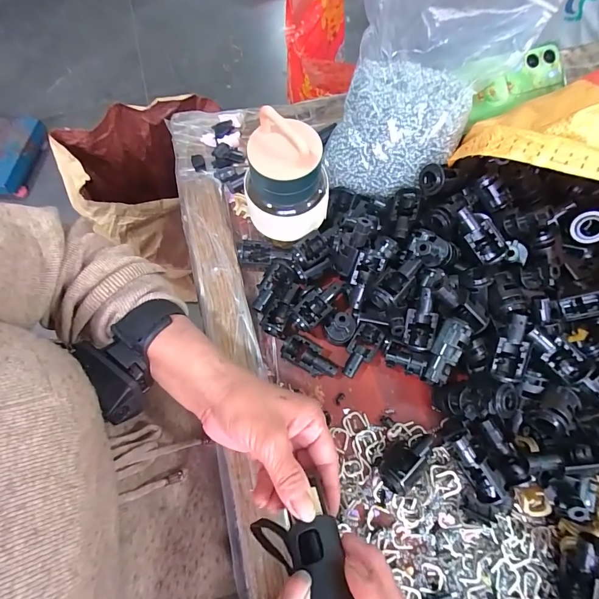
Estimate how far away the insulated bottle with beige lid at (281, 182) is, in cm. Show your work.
Opposite edges: (270, 105), (270, 239)
Real size ~ 11.7 cm
Apparent size = 239 - 105 = 134 px
Focal length ~ 350 px
Depth = focal length * real size / apparent size = 350 * 11.7 / 134 = 30.6 cm
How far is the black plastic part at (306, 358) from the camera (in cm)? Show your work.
Opposite edges: (283, 341), (337, 373)
Real size ~ 5.8 cm
Apparent size = sqrt((337 - 283)**2 + (373 - 341)**2) = 63 px
Depth = focal length * real size / apparent size = 350 * 5.8 / 63 = 32.2 cm
